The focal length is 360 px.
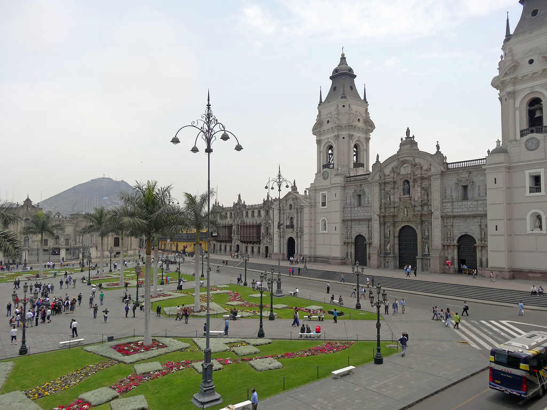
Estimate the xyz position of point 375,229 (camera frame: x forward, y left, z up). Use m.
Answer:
(55.75, -16.02, -3.81)

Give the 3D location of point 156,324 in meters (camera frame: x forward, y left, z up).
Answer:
(27.20, 8.92, -9.16)

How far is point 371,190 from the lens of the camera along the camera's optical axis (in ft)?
189

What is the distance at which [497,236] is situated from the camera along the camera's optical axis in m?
41.7

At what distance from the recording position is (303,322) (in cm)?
2789

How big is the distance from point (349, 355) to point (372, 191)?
40270 millimetres

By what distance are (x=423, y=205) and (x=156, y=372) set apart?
43500mm

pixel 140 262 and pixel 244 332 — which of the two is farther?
pixel 140 262

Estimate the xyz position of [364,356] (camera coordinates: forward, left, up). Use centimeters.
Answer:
(2000, -512, -851)

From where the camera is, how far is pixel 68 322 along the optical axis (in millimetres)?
28500

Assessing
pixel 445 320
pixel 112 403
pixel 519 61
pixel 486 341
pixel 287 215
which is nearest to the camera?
pixel 112 403

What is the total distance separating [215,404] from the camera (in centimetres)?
1432

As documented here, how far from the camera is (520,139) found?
41.4 meters

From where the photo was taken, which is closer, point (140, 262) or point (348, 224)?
point (348, 224)

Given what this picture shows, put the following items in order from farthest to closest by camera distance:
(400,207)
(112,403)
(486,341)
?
1. (400,207)
2. (486,341)
3. (112,403)

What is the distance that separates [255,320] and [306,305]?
23.2 ft

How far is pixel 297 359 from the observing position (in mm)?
19469

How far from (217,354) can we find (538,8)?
5244cm

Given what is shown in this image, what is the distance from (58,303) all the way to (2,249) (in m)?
19.9

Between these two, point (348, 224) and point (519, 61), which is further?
point (348, 224)

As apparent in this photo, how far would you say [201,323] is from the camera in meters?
27.7

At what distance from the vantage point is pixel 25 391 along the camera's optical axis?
52.1ft

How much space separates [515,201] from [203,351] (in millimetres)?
39343
